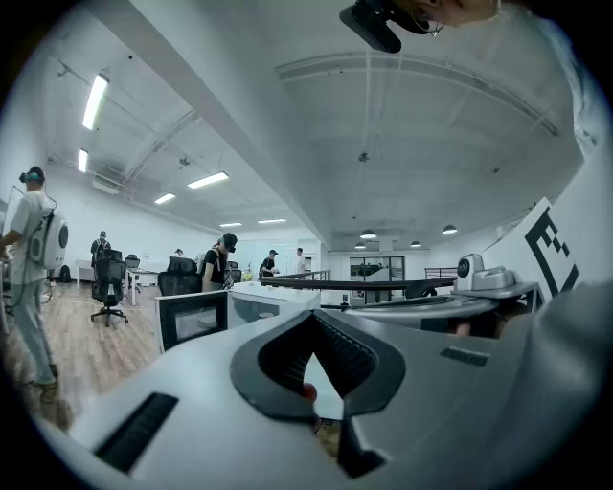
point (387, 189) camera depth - 3695mm
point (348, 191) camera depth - 4017mm
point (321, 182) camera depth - 3687mm
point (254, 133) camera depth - 1020mm
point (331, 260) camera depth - 6458mm
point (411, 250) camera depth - 5426mm
